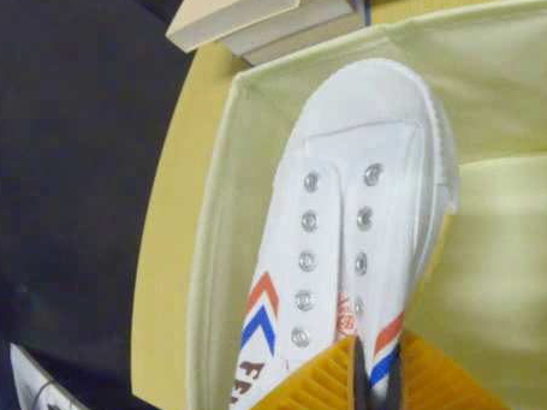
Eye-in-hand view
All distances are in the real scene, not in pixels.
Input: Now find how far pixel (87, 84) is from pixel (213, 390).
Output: approximately 84 cm
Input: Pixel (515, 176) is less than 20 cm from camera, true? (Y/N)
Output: N
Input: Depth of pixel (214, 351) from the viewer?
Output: approximately 18 cm
